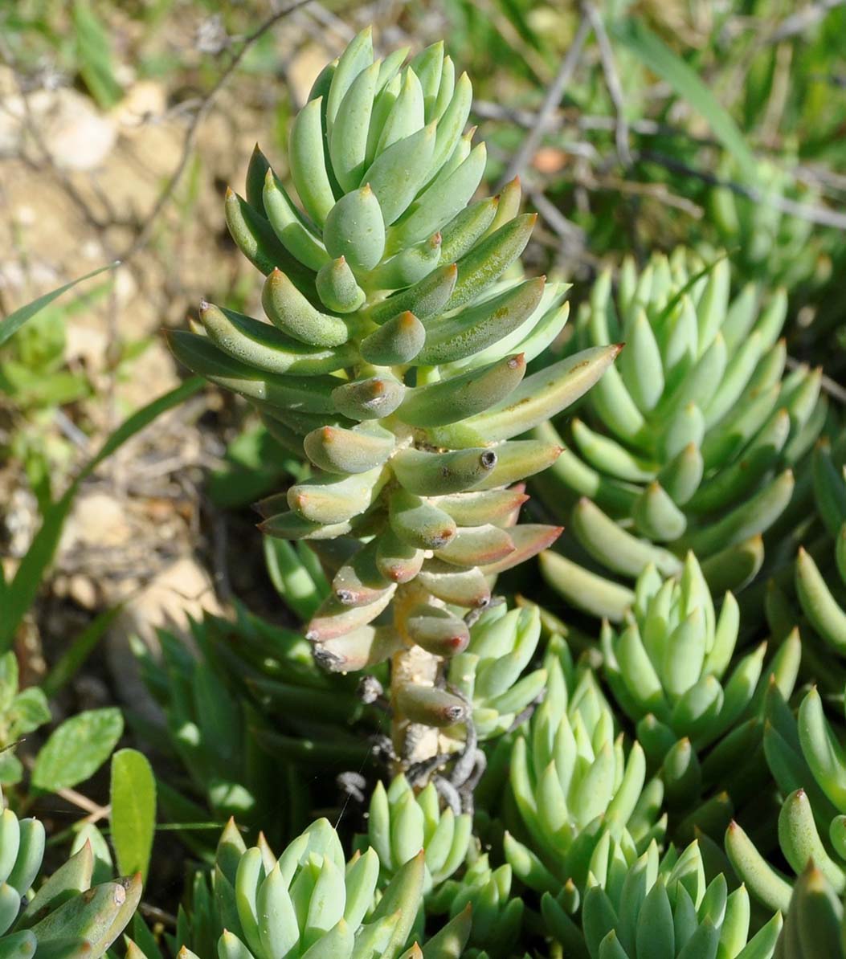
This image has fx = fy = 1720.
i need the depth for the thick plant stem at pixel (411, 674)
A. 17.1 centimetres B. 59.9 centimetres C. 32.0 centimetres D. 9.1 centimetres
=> C.
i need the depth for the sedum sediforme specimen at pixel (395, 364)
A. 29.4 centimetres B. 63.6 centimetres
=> A.
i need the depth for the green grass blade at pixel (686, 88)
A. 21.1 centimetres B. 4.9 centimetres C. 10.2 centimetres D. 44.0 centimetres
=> D.
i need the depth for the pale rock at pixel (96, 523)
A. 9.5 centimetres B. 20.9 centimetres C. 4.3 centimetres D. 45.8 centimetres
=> D.
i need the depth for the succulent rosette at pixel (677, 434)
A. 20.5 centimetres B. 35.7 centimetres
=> B.
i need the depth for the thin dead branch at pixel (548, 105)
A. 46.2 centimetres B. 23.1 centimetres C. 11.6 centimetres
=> A.
